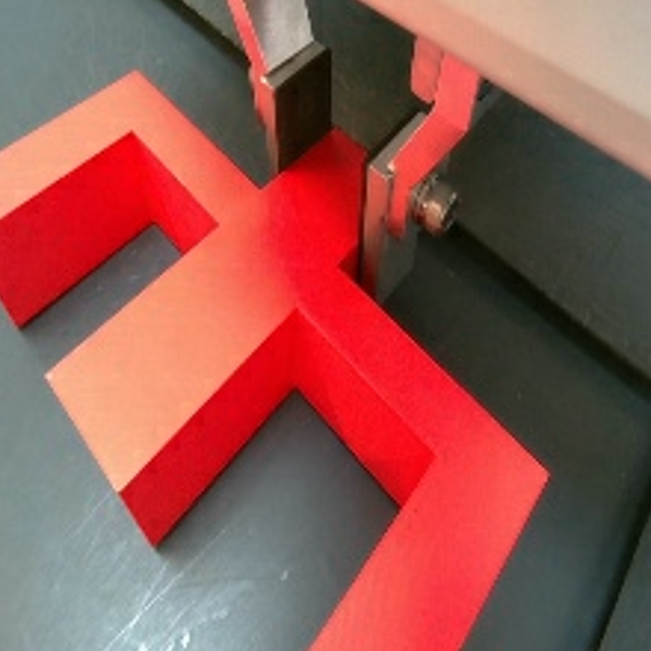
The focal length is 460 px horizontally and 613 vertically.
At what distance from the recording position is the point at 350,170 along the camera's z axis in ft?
0.49

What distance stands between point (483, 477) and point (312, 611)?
50 mm

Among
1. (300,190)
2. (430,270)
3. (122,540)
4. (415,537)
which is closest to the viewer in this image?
(415,537)

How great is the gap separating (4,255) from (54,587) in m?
0.07

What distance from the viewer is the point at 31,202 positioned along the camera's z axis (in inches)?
5.31

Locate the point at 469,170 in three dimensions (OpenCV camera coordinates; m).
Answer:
(0.050, -0.041, 0.163)

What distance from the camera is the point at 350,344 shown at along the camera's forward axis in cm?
12.1

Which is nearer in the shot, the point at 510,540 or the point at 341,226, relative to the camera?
the point at 510,540

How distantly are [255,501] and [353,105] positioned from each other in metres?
0.12

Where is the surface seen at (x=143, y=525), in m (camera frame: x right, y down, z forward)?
(-0.046, 0.038, 0.116)

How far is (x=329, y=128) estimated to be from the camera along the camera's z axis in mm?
157

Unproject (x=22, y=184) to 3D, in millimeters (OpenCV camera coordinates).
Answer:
(-92, -32, 136)

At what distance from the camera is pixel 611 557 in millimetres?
129

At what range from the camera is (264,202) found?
14.1 cm

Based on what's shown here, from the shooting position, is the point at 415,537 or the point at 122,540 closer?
the point at 415,537

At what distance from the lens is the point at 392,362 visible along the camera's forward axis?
0.12 metres

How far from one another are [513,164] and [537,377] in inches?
2.14

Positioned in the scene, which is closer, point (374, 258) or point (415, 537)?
point (415, 537)

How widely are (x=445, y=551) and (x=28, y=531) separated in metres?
0.11

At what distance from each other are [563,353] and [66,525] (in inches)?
6.23

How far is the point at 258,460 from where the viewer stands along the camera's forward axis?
0.13m

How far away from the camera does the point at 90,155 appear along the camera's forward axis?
14.4 centimetres

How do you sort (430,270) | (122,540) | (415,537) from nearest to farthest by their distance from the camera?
(415,537) < (122,540) < (430,270)
